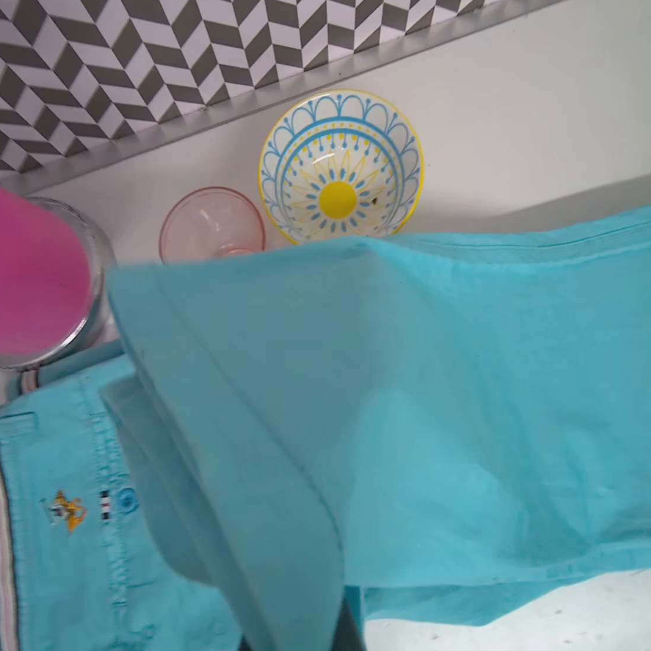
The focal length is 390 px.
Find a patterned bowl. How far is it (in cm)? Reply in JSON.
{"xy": [343, 156], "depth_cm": 33.7}
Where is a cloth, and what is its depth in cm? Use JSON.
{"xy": [558, 450], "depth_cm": 26.8}
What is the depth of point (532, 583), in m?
0.274
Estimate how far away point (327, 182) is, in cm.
34.3
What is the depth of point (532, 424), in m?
0.272
